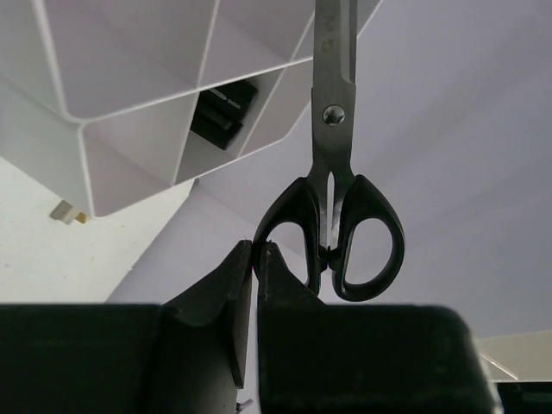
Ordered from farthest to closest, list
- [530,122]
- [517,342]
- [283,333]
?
[517,342] → [530,122] → [283,333]

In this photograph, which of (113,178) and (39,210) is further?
(39,210)

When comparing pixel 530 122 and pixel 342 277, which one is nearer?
pixel 342 277

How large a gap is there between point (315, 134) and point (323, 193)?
24 millimetres

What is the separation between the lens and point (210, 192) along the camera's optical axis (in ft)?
3.484

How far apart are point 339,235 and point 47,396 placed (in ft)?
0.407

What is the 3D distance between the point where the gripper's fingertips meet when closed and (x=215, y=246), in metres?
0.874

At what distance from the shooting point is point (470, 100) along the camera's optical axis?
1.726 feet

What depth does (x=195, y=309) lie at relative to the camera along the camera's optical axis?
0.074 m

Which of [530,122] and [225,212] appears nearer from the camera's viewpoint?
[530,122]

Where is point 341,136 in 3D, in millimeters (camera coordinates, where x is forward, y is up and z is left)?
(125, 27, -27)

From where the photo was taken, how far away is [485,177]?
608mm

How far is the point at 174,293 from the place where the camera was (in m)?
0.905

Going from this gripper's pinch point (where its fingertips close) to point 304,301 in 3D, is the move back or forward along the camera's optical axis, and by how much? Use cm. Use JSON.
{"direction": "back", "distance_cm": 6.9}

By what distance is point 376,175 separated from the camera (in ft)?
2.345

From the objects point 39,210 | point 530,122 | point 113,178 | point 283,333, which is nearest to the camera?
point 283,333

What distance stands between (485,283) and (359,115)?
523 millimetres

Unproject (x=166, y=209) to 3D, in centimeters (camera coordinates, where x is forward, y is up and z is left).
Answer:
(79.4, 0.3, 24.1)

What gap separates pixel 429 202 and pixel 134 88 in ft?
2.273

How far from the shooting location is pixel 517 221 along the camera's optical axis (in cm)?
64.2

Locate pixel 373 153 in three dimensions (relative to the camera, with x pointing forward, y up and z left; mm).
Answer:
(678, 115, -209)

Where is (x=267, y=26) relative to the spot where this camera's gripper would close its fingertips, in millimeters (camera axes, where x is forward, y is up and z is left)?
(9, 103, -5)

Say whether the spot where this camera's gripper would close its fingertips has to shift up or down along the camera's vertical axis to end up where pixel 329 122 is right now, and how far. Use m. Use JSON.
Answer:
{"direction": "up", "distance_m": 0.049}

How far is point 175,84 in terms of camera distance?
13.7cm

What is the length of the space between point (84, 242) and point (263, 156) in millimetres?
495

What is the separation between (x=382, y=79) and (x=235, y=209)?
0.618 m

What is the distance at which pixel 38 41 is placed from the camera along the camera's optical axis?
85mm
